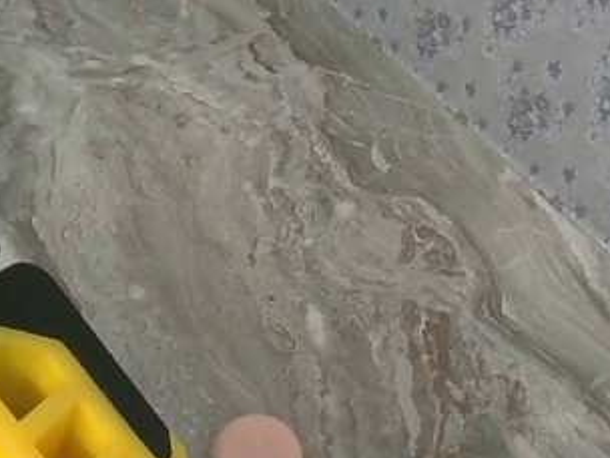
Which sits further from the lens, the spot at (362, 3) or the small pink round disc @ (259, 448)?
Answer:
spot at (362, 3)
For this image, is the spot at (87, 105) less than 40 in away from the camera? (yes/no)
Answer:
yes
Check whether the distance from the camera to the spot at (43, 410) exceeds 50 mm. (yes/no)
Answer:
yes
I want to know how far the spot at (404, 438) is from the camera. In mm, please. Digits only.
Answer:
460
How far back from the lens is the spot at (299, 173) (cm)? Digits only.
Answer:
59.3
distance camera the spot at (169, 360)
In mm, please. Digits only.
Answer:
457
